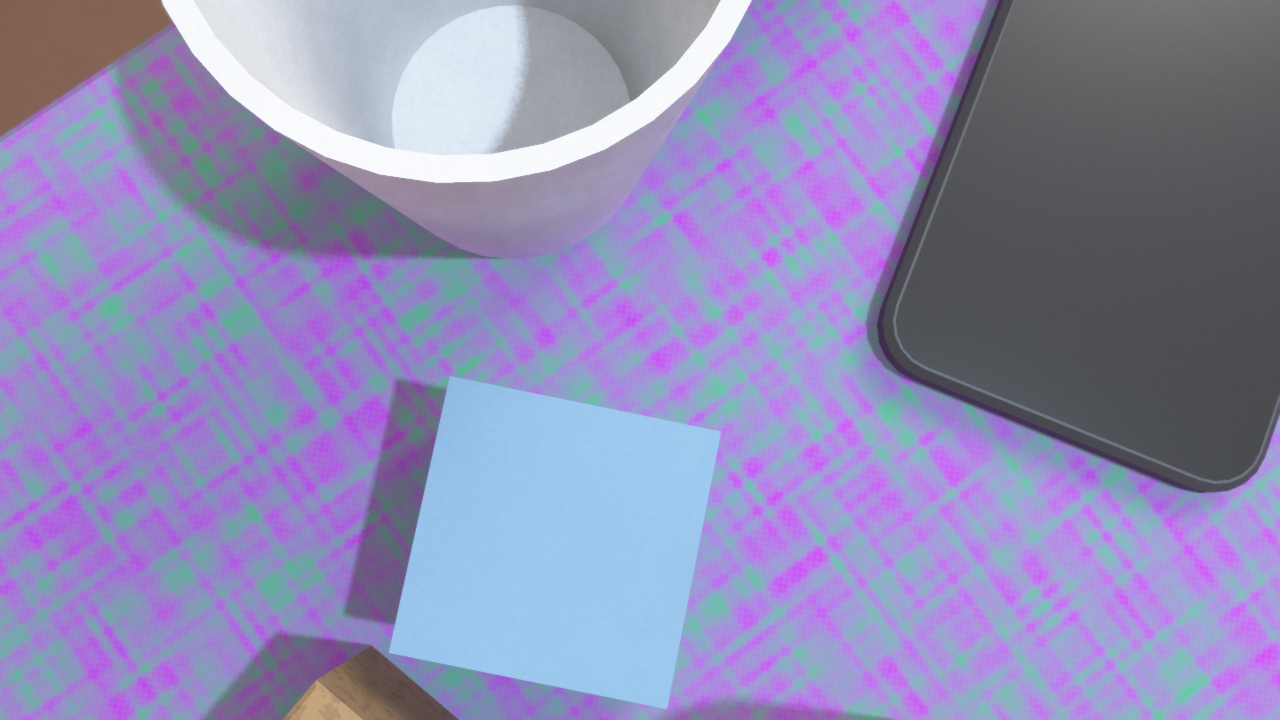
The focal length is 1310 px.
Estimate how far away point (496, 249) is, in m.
0.221
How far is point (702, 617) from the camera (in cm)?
23.4
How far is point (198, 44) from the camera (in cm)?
14.2
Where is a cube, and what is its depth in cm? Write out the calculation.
Position in the image: (556, 542)
Opposite edges: (527, 680), (583, 403)
Span in the image = √((583 − 527)² + (680 − 403)²) = 283 px
True span ≈ 4.1 cm
Depth = focal length × true span / span in the image = 1310 × 4.1 / 283 = 19.0 cm
